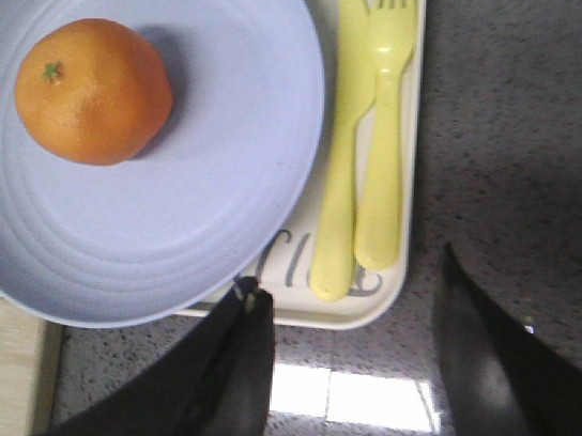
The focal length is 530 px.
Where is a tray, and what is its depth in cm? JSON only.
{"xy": [417, 83], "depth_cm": 26.9}
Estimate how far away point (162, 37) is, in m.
0.310
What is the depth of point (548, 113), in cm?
26.5
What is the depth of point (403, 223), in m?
0.260
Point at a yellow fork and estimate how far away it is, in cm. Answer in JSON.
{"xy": [382, 127], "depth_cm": 27.2}
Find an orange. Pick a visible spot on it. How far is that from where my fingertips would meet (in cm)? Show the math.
Where the fingertips would meet: at (352, 311), depth ≈ 11.7 cm
Orange: at (92, 90), depth ≈ 24.2 cm
Forward = object depth - fingertip depth = 24.2 - 11.7 = 12.5 cm
Right of the fingertips ≈ -11.6 cm
Down from the fingertips ≈ -6.7 cm
Total distance = √(forward² + right² + down²) = √(12.5² + (-11.6)² + (-6.7)²) = 18.3 cm
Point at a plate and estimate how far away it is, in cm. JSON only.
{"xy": [194, 201], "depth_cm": 29.2}
